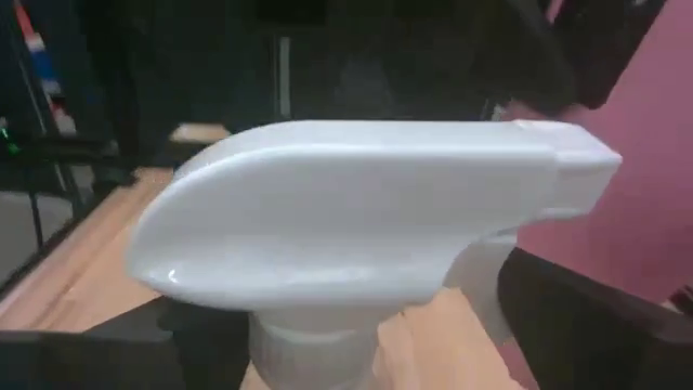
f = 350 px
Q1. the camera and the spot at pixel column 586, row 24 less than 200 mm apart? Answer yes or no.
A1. yes

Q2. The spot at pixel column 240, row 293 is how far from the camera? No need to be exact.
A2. In this image, the depth of the spot at pixel column 240, row 293 is roughly 6 cm.

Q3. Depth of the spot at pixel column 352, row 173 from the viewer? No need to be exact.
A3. The spot at pixel column 352, row 173 has a depth from the camera of 6 cm.

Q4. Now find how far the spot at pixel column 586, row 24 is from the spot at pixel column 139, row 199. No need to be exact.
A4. The spot at pixel column 139, row 199 and the spot at pixel column 586, row 24 are 52 cm apart.

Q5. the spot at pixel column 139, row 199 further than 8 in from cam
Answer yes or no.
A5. yes

